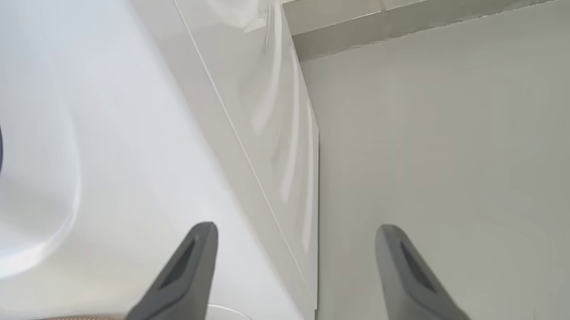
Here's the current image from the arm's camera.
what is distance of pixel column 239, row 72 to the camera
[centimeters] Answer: 34.7 centimeters
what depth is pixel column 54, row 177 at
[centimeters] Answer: 31.1 centimeters
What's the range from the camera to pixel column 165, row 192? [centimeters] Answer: 29.1 centimeters
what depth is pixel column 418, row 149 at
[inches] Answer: 24.7 inches
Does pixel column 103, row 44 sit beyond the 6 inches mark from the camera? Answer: yes
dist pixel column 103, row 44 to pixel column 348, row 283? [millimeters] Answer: 388 millimeters
